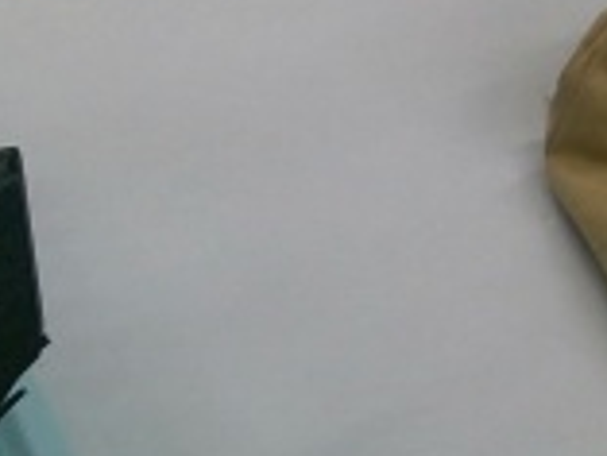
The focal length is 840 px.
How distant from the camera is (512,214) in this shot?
307 millimetres

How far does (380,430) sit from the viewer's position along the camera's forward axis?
0.802 feet

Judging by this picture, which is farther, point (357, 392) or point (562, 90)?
point (562, 90)

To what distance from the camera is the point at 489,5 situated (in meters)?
0.404

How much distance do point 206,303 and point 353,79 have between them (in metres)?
0.133

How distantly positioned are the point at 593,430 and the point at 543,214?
89 millimetres

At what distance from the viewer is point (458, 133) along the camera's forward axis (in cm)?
33.7

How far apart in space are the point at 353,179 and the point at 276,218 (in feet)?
0.116

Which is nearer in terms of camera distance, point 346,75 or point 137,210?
point 137,210

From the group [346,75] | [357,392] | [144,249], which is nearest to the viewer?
[357,392]

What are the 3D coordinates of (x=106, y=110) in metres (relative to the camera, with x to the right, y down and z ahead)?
(-0.078, -0.047, 0.337)

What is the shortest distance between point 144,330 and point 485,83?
0.186 m

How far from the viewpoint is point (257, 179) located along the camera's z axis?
1.030ft

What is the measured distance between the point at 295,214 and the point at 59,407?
0.337ft

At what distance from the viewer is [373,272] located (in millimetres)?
285

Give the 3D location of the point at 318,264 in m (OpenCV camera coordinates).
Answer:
(0.006, 0.012, 0.287)

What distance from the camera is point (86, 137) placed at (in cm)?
32.6

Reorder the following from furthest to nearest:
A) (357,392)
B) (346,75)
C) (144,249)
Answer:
(346,75), (144,249), (357,392)

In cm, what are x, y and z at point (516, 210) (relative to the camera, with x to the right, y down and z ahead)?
(7.9, -0.7, 30.8)

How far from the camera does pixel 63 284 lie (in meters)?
0.276

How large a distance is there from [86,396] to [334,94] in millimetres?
164

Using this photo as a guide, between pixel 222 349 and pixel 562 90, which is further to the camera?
pixel 562 90

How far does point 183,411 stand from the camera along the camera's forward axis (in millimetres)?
247
